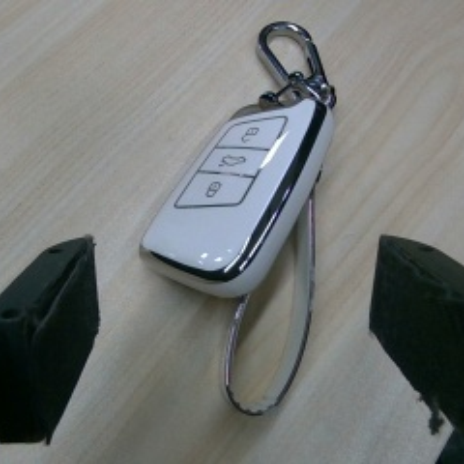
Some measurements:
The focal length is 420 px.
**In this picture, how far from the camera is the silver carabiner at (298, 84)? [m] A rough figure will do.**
~0.15 meters

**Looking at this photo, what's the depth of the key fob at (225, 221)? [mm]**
~117 millimeters

